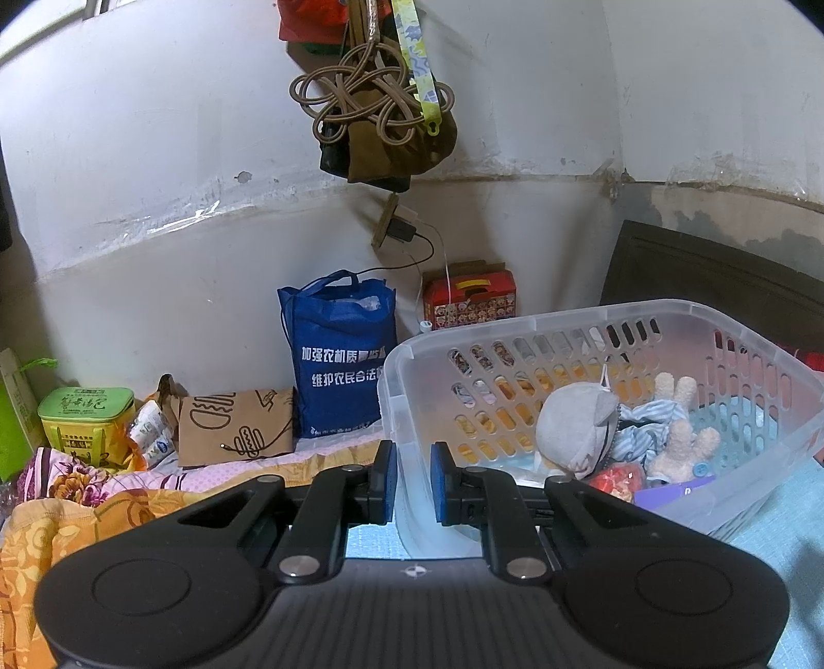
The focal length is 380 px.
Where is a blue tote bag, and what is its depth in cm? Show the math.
Position in the image: (339, 361)
Endpoints: (332, 272), (359, 428)
Size in pixels = √((359 − 332)² + (428 − 272)²) = 158 px
Real size ≈ 37.9 cm
Depth = focal length × real size / size in pixels = 380 × 37.9 / 158 = 91.2 cm
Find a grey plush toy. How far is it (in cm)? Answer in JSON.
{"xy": [577, 427], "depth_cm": 23.3}
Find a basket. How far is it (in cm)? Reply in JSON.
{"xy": [515, 330], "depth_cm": 27.3}
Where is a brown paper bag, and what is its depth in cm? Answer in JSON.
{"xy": [234, 430], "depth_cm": 85.7}
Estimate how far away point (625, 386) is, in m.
0.288
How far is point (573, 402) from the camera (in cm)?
24.3
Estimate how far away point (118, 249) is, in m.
0.684
